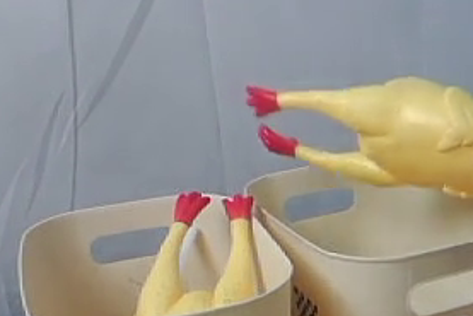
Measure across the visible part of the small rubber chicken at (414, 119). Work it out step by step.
Real size ~ 7.3 cm
Edge pixels: (405, 185), (420, 79)
Size in pixels = sqrt((420 - 405)**2 + (185 - 79)**2) = 107 px
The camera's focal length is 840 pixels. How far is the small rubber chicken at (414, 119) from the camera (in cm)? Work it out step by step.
Distance = focal length * real size / size in pixels = 840 * 7.3 / 107 = 57.3 cm
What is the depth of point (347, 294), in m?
0.603
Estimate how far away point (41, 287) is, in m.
0.641
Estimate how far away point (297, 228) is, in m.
0.818
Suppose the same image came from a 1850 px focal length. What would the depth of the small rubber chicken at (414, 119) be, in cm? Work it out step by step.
Distance = focal length * real size / size in pixels = 1850 * 7.3 / 107 = 126.2 cm
